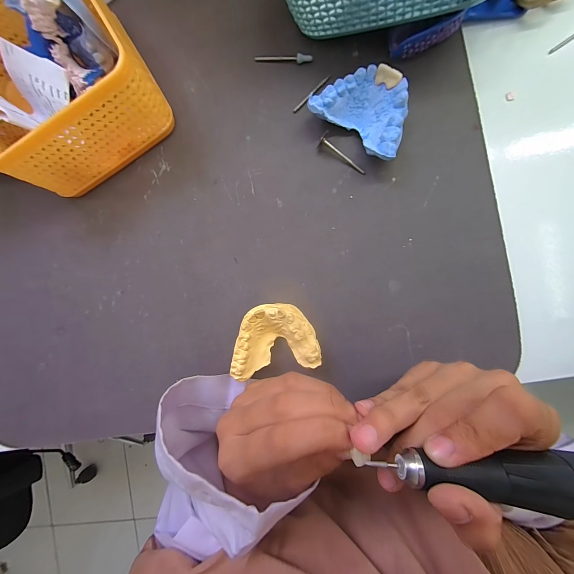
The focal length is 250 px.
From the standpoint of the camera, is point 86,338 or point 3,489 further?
point 3,489

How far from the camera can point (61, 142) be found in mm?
177

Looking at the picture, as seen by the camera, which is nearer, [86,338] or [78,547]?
[86,338]

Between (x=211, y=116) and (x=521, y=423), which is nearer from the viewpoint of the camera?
(x=521, y=423)

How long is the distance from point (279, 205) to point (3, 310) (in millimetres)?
281

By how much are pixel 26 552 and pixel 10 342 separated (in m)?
1.786

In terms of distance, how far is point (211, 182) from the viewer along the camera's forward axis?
216mm

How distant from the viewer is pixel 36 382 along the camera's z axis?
0.764 ft

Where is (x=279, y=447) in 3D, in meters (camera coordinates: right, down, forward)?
(-0.004, 0.075, 0.115)

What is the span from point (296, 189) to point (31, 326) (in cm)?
27.9

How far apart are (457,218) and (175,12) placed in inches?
11.87

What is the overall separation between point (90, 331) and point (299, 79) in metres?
0.291

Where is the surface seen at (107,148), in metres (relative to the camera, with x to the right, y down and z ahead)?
(-0.146, -0.113, 0.200)

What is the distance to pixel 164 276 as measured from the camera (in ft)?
0.718

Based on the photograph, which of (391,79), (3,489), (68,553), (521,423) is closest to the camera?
(521,423)

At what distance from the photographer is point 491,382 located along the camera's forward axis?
134mm

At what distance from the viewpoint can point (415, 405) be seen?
0.426 ft

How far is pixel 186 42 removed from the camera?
0.219 metres

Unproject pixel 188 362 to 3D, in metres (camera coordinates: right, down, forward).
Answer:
(-0.086, 0.067, 0.216)

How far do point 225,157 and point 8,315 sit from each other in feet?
0.837

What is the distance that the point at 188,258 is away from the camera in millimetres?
218

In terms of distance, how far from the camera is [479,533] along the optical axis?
102 millimetres

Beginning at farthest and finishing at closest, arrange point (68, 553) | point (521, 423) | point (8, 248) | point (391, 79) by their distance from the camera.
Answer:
1. point (68, 553)
2. point (8, 248)
3. point (391, 79)
4. point (521, 423)
